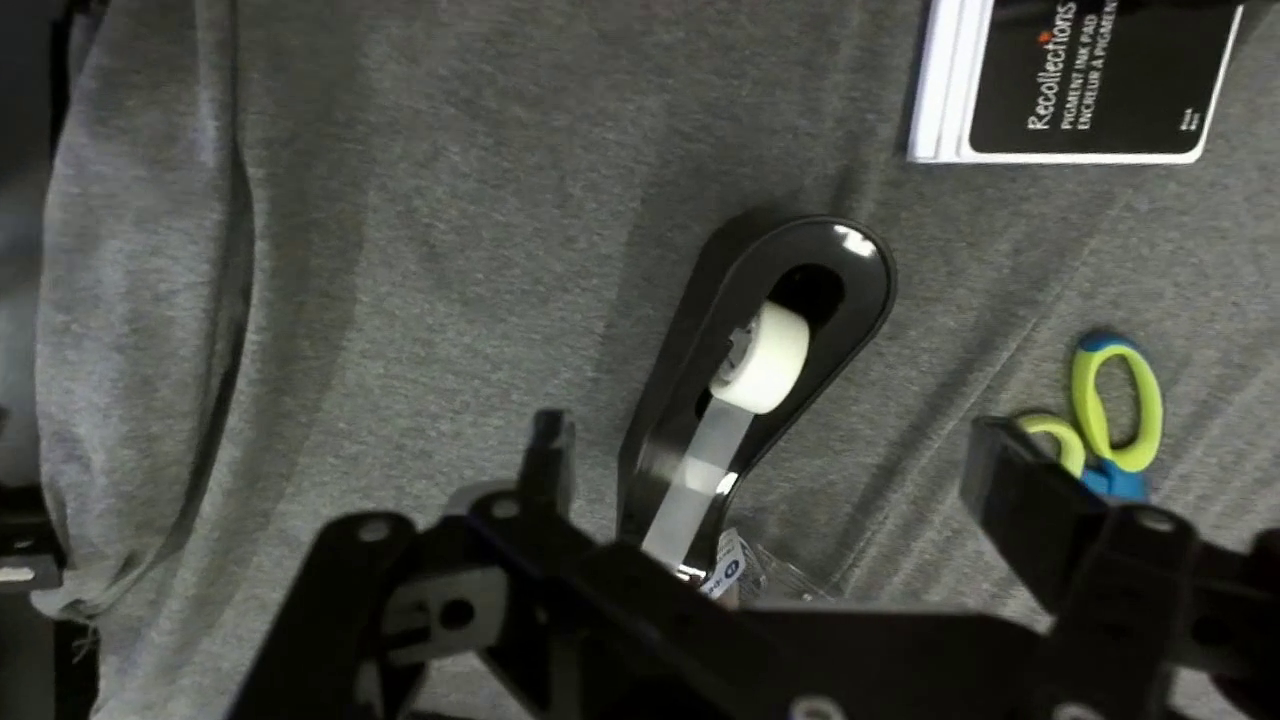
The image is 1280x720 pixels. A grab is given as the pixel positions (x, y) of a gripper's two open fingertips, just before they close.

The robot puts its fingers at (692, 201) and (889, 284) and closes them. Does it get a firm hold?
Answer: No

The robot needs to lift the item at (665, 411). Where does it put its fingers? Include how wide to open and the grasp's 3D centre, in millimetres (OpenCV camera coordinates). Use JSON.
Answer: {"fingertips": [[646, 339], [815, 412]], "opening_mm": 82, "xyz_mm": [39, 6, 304]}

